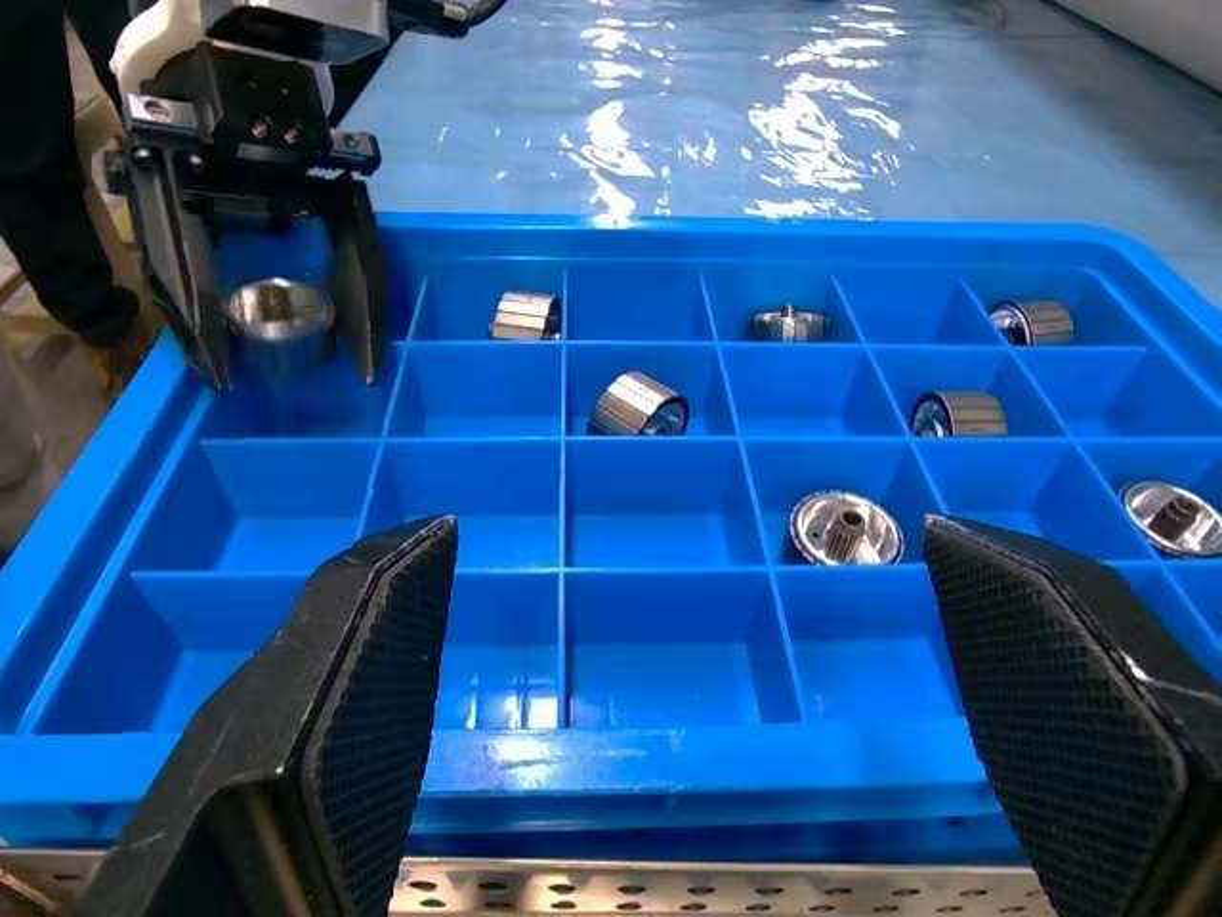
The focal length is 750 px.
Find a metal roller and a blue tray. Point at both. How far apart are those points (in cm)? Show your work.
Metal roller: at (638, 405), depth: about 24.2 cm
Blue tray: at (655, 673), depth: about 20.7 cm
Gap in the image plane: about 7.7 cm
Depth gap = 24.2 - 20.7 = 3.5 cm
Straight-line distance = sqrt(gap in the image plane^2 + depth gap^2) = sqrt(7.7^2 + 3.5^2) = 8.5 cm
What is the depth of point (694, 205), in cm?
43.3
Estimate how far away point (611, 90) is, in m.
0.566
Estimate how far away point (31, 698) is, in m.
0.152
